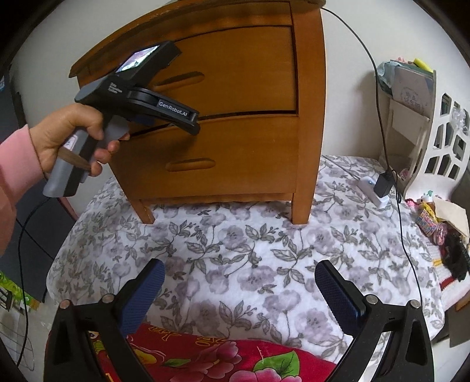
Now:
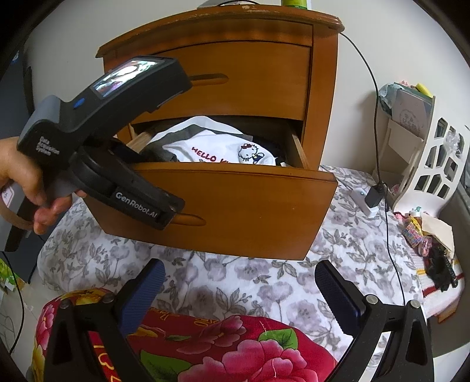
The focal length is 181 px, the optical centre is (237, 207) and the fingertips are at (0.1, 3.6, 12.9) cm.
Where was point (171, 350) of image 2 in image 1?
[166, 378]
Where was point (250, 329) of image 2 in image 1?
[245, 357]
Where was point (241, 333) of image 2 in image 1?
[236, 362]
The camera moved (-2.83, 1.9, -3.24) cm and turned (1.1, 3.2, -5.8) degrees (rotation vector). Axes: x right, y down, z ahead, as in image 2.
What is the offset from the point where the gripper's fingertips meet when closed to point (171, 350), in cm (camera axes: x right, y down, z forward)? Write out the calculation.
Match in image 1: (166, 378)
Lens distortion: too large to triangulate
Estimated depth ≈ 12.2 cm
Right of the camera ≈ -6.3 cm
Down from the camera ≈ 13.5 cm
From the fingertips = (right, down, depth) - fingertips = (-6.3, 13.5, 12.2) - (0.1, 3.6, 12.9) = (-6.4, 9.9, -0.7) cm
Is that point where the fingertips would close? no
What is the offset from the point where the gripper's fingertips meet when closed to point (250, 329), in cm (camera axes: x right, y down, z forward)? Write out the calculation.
Match in image 1: (245, 357)
Lens distortion: too large to triangulate
Estimated depth ≈ 15.9 cm
Right of the camera ≈ 1.3 cm
Down from the camera ≈ 12.9 cm
From the fingertips = (right, down, depth) - fingertips = (1.3, 12.9, 15.9) - (0.1, 3.6, 12.9) = (1.2, 9.3, 3.0) cm
Is that point where the fingertips would close? no
